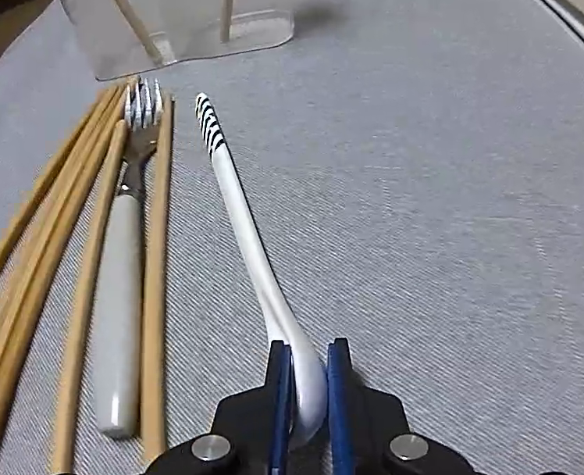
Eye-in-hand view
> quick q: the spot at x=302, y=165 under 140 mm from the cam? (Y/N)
N
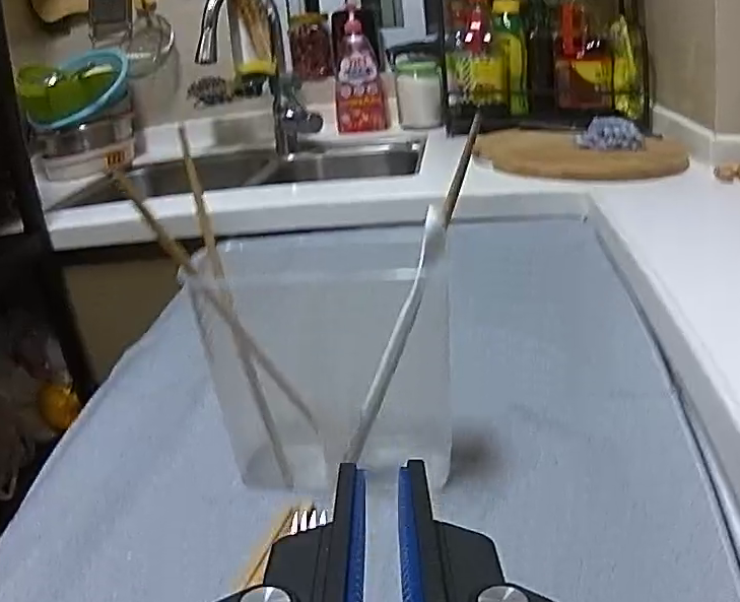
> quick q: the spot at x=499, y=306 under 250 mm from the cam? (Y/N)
N
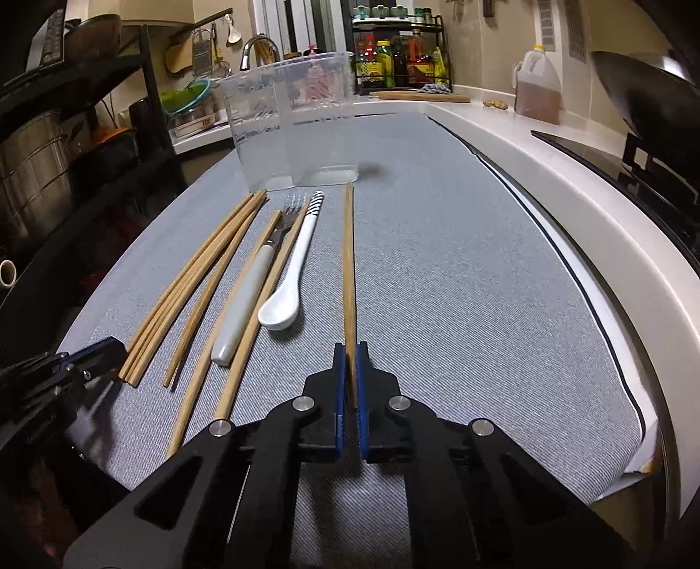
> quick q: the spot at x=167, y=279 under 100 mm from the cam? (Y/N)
N
